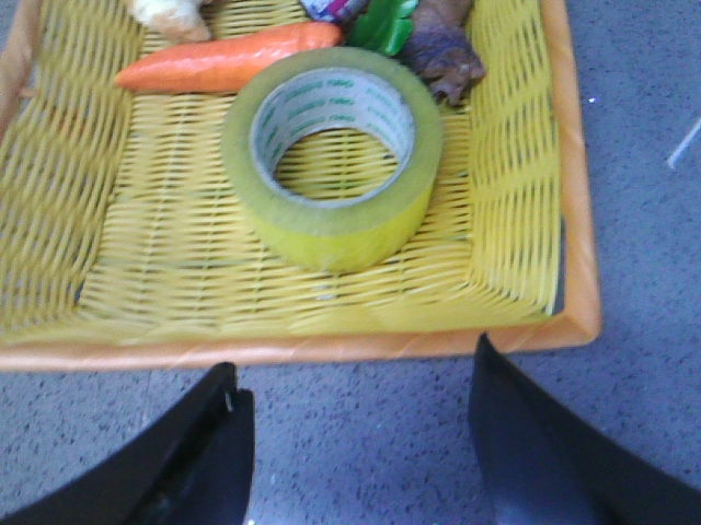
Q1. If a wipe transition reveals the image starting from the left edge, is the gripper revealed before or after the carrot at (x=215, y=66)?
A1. after

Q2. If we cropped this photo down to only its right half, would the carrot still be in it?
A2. no

